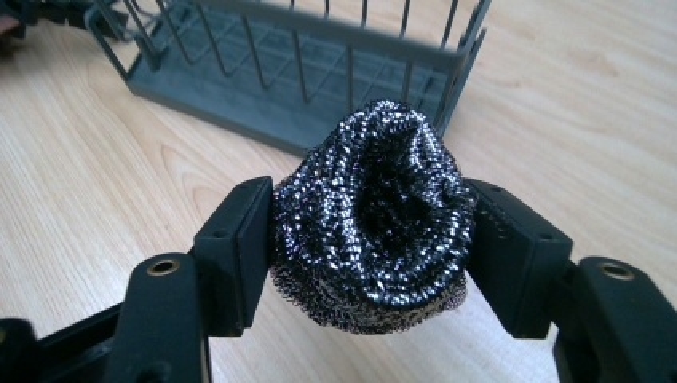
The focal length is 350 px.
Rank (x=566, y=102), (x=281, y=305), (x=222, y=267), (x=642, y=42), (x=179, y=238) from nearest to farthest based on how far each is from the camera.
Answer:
(x=222, y=267)
(x=281, y=305)
(x=179, y=238)
(x=566, y=102)
(x=642, y=42)

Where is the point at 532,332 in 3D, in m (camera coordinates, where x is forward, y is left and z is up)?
(0.075, -0.042, -0.031)

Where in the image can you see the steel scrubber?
(371, 216)

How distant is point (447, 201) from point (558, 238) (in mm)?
24

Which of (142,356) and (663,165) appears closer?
(142,356)

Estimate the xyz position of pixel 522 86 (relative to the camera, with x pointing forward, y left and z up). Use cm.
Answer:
(25.7, -13.7, 7.8)

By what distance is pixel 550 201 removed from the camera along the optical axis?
206mm

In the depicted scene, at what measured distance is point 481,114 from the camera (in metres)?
0.244

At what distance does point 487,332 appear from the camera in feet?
0.558

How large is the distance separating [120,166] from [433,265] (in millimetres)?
230

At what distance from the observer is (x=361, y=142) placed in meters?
0.083

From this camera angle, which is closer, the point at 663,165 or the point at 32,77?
the point at 663,165

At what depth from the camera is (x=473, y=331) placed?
0.561 feet

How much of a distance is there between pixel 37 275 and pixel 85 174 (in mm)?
68

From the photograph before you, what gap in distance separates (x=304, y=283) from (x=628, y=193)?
0.727ft

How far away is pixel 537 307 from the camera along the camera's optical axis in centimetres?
7.3

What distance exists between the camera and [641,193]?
207mm

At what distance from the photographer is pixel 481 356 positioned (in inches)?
6.49
